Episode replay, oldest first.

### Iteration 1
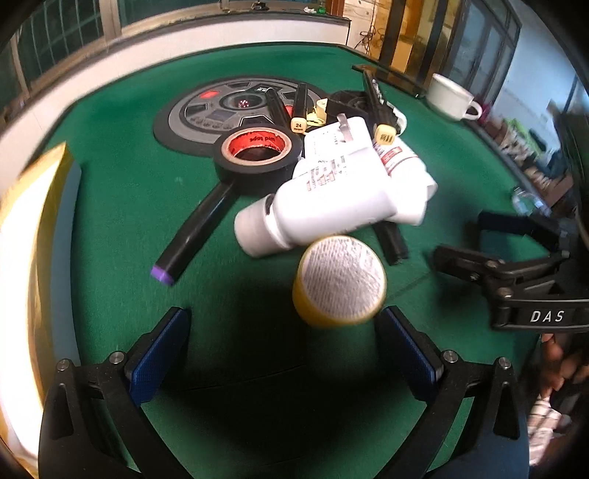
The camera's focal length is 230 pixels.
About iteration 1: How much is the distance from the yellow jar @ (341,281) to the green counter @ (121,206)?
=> 7.4in.

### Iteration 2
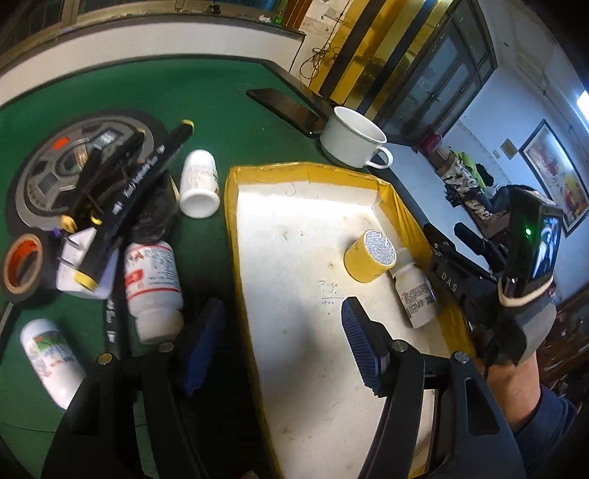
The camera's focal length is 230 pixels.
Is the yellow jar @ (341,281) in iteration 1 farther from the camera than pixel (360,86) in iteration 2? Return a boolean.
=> False
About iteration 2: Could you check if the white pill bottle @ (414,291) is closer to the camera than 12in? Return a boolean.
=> True

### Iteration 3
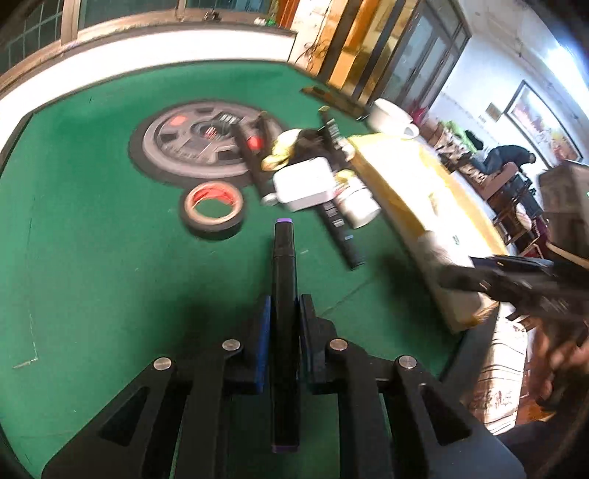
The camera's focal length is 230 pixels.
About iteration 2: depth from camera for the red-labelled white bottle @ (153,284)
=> 4.6in.

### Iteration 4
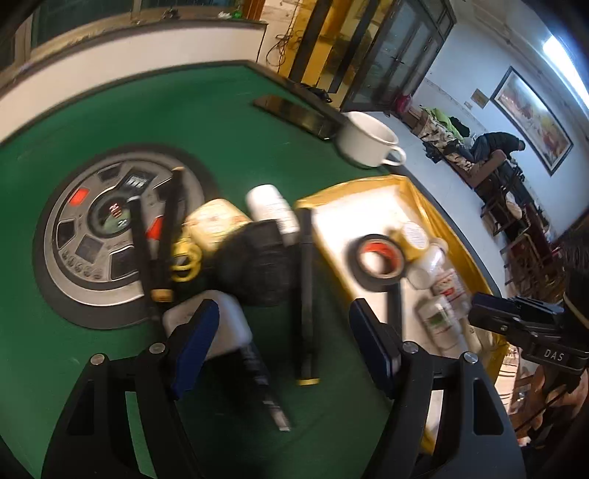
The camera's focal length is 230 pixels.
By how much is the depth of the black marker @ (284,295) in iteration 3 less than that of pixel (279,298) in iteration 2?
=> 1.3in.

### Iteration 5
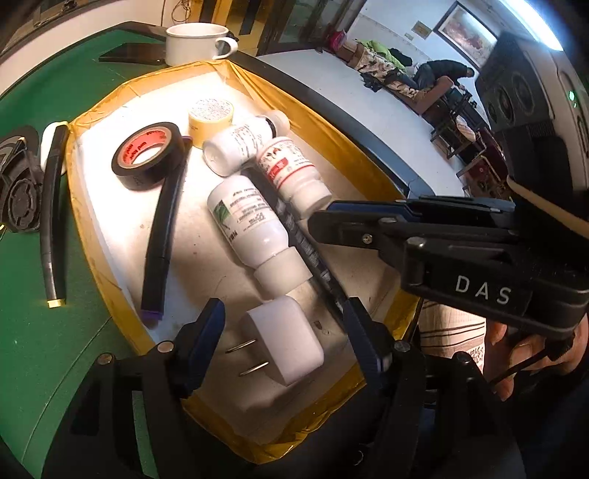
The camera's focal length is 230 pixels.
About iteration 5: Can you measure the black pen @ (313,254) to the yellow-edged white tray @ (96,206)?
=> 7.0in.
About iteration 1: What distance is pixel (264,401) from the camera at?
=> 4.0in.
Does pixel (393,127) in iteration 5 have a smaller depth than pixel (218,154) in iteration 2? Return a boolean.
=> False
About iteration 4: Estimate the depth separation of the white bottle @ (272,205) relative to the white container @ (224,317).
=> 2.8in.
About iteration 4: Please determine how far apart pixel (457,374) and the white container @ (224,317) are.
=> 5.0in.
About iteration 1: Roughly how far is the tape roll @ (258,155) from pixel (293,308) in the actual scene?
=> 4.6in.
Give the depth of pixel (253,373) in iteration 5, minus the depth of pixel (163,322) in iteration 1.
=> 1.6in.
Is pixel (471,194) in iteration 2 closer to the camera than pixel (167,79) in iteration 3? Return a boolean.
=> False
